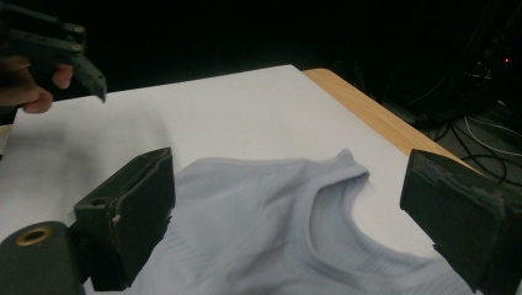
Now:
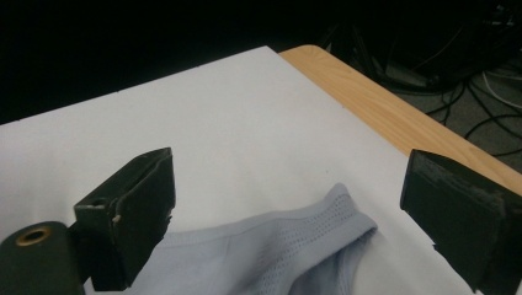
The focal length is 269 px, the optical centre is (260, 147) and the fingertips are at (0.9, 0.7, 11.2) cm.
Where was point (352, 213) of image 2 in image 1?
[352, 163]
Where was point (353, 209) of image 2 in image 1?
[353, 161]
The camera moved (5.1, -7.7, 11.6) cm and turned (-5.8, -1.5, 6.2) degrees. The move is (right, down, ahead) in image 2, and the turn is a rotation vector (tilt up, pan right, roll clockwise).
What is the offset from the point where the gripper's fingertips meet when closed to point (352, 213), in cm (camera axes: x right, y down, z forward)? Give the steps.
Match in image 1: (352, 163)
Lens distortion: small
Corrected for the turn = (352, 163) rotated by (5.8, 1.5, -6.2) degrees = (360, 125)
Disparity in y = 125 − 213 = -88 px
Pixels from centre = 125 − 147 = -22 px
Depth = (focal length × move down − pixels from centre × move ahead) / disparity = (269 × (-7.7) − (-22) × 11.6) / (-88) = (-2071.3 − (-255.2)) / (-88) = -1816.1 / (-88) = 20.6 cm
Right of the camera = (x − centre x) × depth / focal length = (352 − 260) × 20.6 / 269 = 7.0 cm
Down from the camera = (y − centre y) × depth / focal length = (213 − 147) × 20.6 / 269 = 5.1 cm
Offset = (right, down, depth) − fingertips = (7.0, 5.1, 20.6) − (0.9, 0.7, 11.2) = (6.1, 4.4, 9.4) cm
Would closing now pinch that exact spot? no
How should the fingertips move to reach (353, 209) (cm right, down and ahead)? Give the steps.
Match in image 1: (353, 161)
Lens distortion: small
Corrected for the turn = (353, 161) rotated by (5.8, 1.5, -6.2) degrees = (361, 123)
Disparity in y = 123 − 209 = -86 px
Pixels from centre = 123 − 147 = -24 px
Depth = (focal length × move down − pixels from centre × move ahead) / disparity = (269 × (-7.7) − (-24) × 11.6) / (-86) = (-2071.3 − (-278.4)) / (-86) = -1792.9 / (-86) = 20.8 cm
Right of the camera ≈ 7.3 cm
Down from the camera ≈ 4.9 cm
Offset = (right, down, depth) − fingertips = (7.3, 4.9, 20.8) − (0.9, 0.7, 11.2) = (6.4, 4.2, 9.6) cm
Would closing now pinch that exact spot? no
